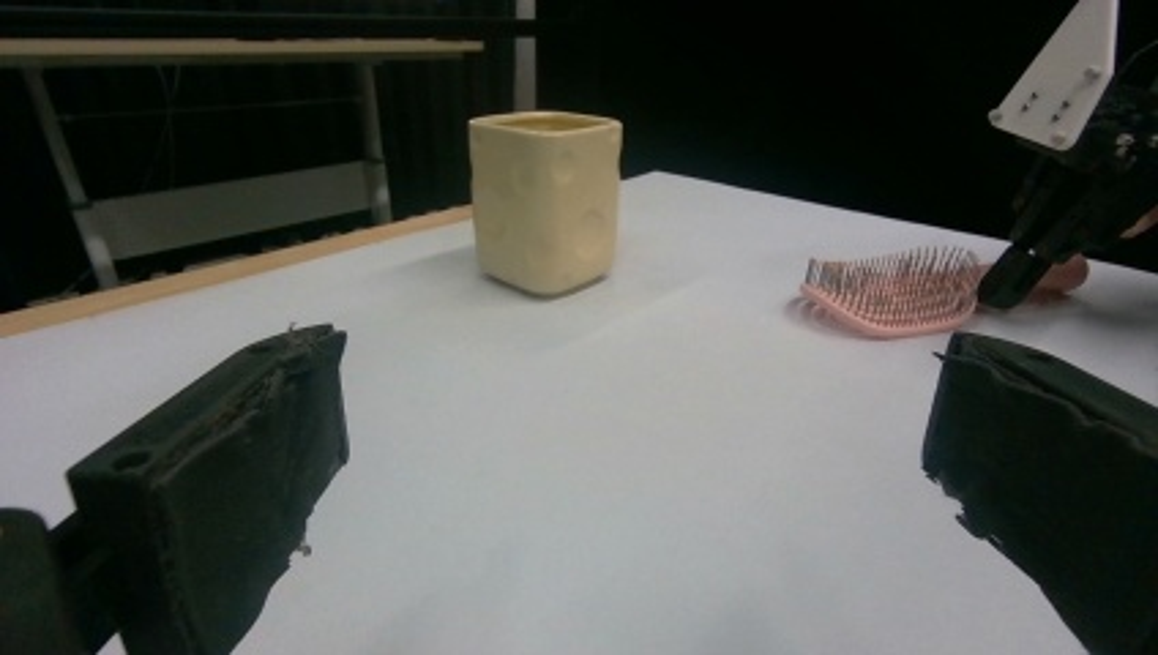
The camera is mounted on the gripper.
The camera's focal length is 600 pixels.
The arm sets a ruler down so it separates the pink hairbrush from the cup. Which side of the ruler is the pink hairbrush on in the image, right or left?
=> right
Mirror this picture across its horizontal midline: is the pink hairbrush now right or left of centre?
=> right
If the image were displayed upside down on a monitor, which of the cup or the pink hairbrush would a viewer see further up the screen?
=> the pink hairbrush
